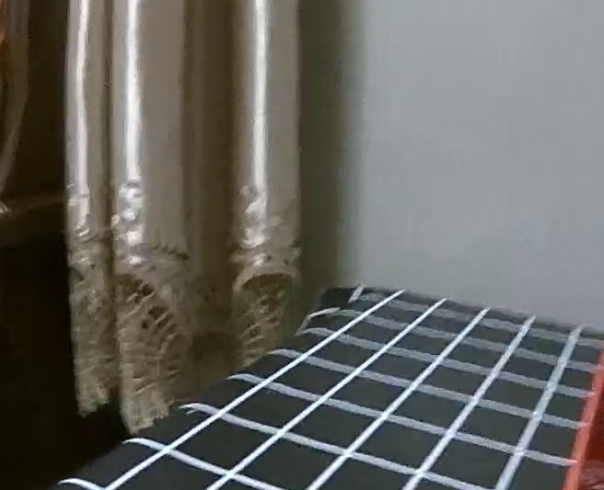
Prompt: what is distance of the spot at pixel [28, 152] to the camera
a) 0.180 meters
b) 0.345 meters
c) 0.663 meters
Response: c) 0.663 meters

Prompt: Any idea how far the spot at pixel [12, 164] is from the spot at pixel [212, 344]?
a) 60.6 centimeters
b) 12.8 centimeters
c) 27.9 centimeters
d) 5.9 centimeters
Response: c) 27.9 centimeters

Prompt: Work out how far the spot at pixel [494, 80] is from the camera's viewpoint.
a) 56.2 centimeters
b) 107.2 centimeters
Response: a) 56.2 centimeters

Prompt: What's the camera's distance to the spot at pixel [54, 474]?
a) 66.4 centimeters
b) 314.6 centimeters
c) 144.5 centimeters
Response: a) 66.4 centimeters

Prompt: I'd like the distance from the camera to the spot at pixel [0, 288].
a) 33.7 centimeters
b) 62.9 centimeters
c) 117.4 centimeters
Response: b) 62.9 centimeters

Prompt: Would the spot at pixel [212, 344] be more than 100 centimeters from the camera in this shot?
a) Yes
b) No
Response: b) No

